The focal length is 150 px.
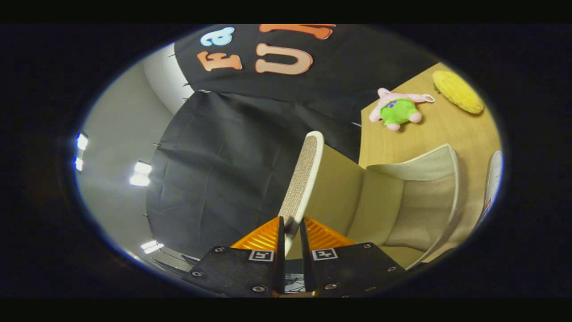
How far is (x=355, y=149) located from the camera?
942 mm

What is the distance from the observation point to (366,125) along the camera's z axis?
618mm

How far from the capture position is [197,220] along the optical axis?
0.643 m

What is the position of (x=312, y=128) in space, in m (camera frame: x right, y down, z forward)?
(0.146, -0.293, 0.940)

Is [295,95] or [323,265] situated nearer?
[323,265]

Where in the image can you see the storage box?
[416,201]

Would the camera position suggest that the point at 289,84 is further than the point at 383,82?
Yes

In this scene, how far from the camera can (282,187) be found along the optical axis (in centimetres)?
82.9

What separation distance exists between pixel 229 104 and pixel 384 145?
91.8cm

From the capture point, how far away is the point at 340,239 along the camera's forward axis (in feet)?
0.313

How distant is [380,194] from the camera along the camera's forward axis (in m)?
0.255

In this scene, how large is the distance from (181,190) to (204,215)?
8.32 inches

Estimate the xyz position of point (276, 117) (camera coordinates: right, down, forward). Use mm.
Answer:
(-90, -369, 900)

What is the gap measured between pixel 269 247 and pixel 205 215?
0.766m

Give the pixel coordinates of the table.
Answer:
[447, 130]

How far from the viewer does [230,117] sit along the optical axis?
0.824m

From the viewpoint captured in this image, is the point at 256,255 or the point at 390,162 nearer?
the point at 256,255

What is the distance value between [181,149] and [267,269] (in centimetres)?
93.1

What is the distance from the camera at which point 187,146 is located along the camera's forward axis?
71.9 centimetres
